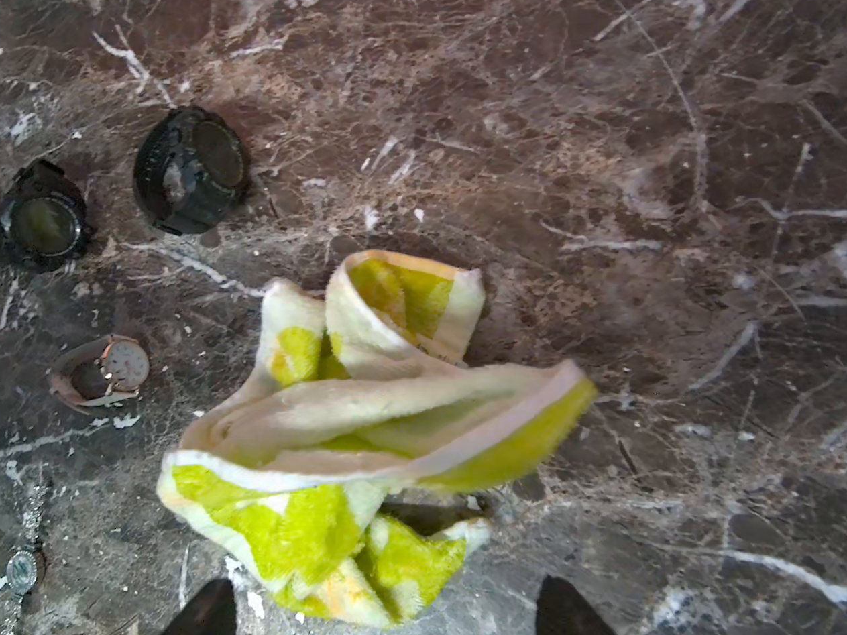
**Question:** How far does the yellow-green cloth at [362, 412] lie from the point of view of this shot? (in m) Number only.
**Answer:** 0.190

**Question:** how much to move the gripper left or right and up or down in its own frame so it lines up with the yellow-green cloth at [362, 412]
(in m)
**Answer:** 0.009 left; 0.022 down

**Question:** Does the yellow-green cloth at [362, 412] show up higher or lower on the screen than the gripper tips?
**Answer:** Higher

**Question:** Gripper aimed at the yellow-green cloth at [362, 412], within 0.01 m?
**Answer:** No

